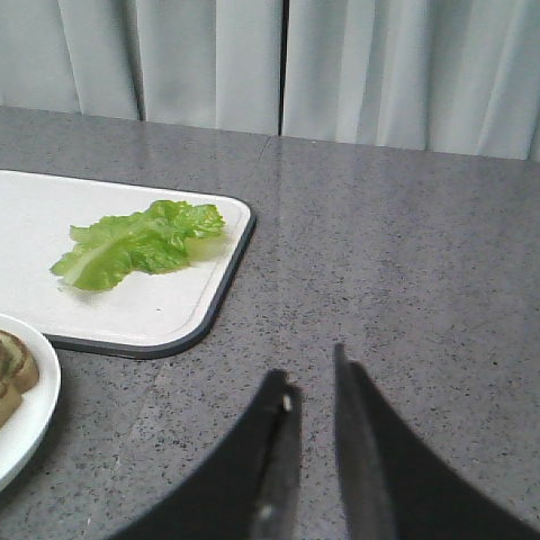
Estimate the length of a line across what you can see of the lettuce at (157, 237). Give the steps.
Physical size ≈ 14.8 cm
Edge pixels: (51, 270), (222, 218)
Size in the image = √((222 − 51)² + (270 − 218)²) = 179 px
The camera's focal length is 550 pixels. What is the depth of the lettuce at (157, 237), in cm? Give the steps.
Distance from the camera = focal length × physical size ÷ size in the image = 550 × 14.8 ÷ 179 = 45.5 cm
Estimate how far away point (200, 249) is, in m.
0.506
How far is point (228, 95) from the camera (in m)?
0.752
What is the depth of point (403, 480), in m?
0.072
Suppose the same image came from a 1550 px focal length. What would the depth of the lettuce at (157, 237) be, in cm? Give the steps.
Distance from the camera = focal length × physical size ÷ size in the image = 1550 × 14.8 ÷ 179 = 128.2 cm
